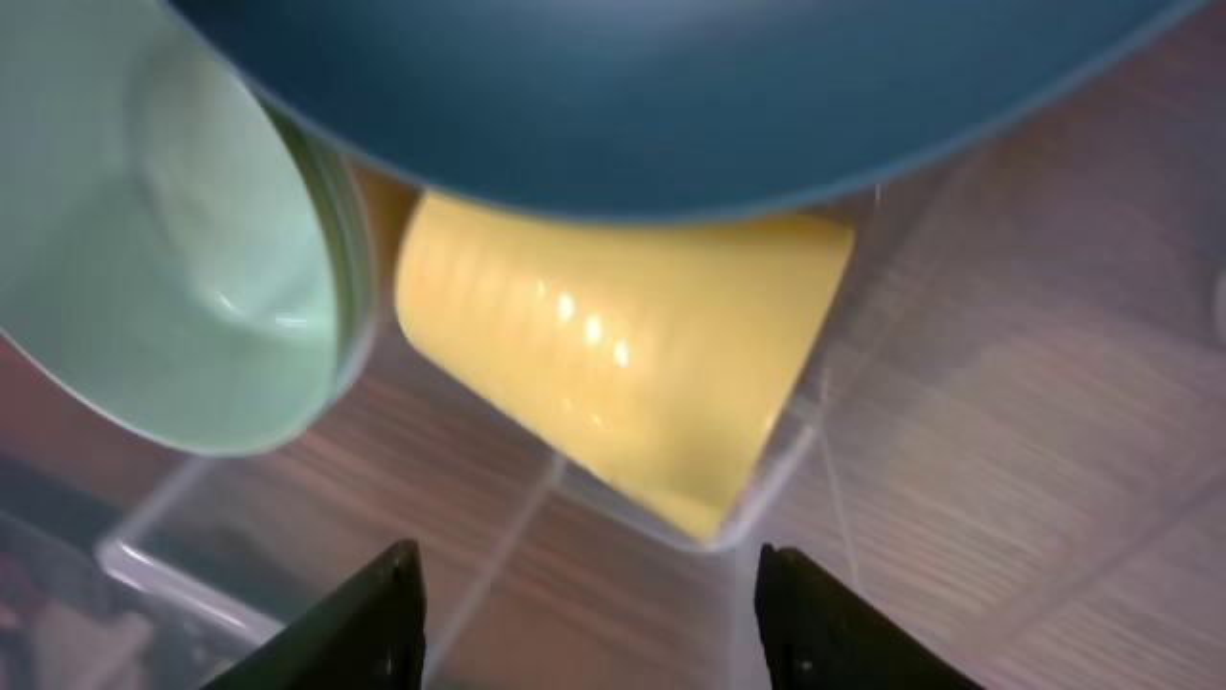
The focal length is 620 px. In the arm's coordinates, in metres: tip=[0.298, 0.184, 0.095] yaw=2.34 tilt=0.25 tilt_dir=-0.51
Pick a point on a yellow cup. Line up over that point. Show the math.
Yellow cup: at (623, 355)
Where the gripper would land: (645, 447)
Offset right in the image ≈ -0.005 m
Offset up in the image ≈ 0.018 m
Image right, in the arm's axes = (cos(yaw), sin(yaw)) = (cos(2.34), sin(2.34)) = (-0.696, 0.718)
Image up, in the arm's axes = (-sin(yaw), cos(yaw)) = (-0.718, -0.696)
Move = offset right · image right + offset up · image up = -0.005 · (-0.696, 0.718) + 0.018 · (-0.718, -0.696) = (-0.009, -0.016) m
Goal = tip + move = (0.298, 0.184) + (-0.009, -0.016) = (0.289, 0.168) m
Length of the move = √((-0.009)² + (-0.016)²) = 0.018 m
Lined up to begin with (within 0.02 m)? 0.018 < 0.02, so yes
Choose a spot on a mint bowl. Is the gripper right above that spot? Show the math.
Mint bowl: at (156, 229)
Where the gripper would land: (645, 447)
Offset right in the image ≈ -0.173 m
Offset up in the image ≈ 0.011 m
Image right, in the arm's axes = (cos(yaw), sin(yaw)) = (cos(2.34), sin(2.34)) = (-0.696, 0.718)
Image up, in the arm's axes = (-sin(yaw), cos(yaw)) = (-0.718, -0.696)
Move = offset right · image right + offset up · image up = -0.173 · (-0.696, 0.718) + 0.011 · (-0.718, -0.696) = (0.113, -0.132) m
Goal = tip + move = (0.298, 0.184) + (0.113, -0.132) = (0.411, 0.052) m
Length of the move = √(0.113² + (-0.132)²) = 0.174 m
Lined up (within 0.02 m)? 0.174 ≥ 0.02, so no
